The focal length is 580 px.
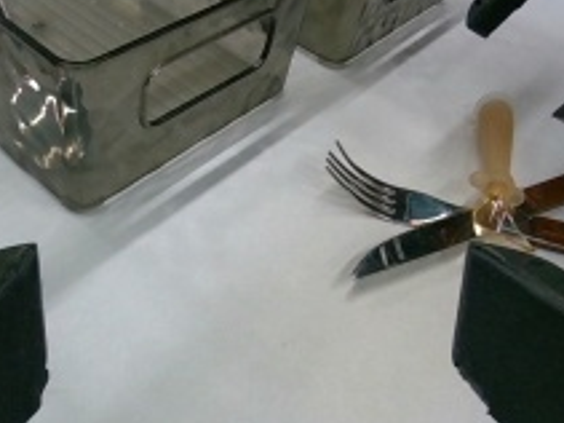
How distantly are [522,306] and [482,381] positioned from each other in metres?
0.017

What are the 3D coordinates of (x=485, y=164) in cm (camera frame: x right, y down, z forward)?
(10.1, -2.3, 30.9)

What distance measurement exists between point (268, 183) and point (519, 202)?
4.74 inches

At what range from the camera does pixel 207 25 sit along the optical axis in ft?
0.761

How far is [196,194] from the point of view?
26.7cm

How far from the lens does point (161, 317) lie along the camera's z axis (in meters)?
0.220

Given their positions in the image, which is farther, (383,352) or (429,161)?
(429,161)

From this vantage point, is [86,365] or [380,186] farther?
[380,186]

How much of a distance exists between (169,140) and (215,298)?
0.079m

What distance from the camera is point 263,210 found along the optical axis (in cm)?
27.0

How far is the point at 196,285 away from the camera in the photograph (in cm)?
23.3

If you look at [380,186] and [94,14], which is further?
[94,14]

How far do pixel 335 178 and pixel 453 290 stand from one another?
7.2 centimetres

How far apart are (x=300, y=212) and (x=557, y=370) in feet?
0.636

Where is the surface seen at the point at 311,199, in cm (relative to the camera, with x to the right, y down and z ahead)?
(1.3, -0.5, 28.1)

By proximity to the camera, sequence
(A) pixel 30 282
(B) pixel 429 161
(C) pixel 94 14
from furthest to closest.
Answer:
1. (C) pixel 94 14
2. (B) pixel 429 161
3. (A) pixel 30 282

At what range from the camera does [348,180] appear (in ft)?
0.946

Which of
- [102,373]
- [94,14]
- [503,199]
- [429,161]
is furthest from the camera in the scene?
[94,14]

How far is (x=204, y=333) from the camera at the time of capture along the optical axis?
220mm

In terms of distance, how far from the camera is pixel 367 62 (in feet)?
1.225

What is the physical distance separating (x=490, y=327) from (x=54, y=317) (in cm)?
16.5

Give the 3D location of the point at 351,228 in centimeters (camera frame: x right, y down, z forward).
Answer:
(3.1, 0.8, 27.4)

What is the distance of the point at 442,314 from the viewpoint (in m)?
0.252
